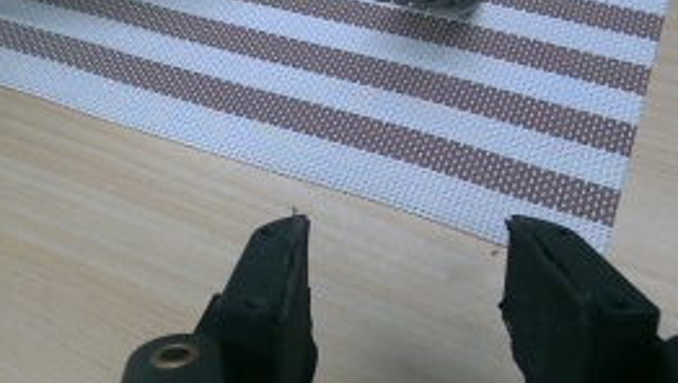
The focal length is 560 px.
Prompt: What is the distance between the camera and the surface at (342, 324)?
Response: 13.5 centimeters

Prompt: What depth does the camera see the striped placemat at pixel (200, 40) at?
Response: 19.0 centimeters

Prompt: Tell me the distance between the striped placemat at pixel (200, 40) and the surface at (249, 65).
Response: 2.2 centimeters

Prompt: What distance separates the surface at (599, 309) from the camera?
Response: 6.8 centimeters

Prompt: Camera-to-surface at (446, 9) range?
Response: 17.6 centimeters

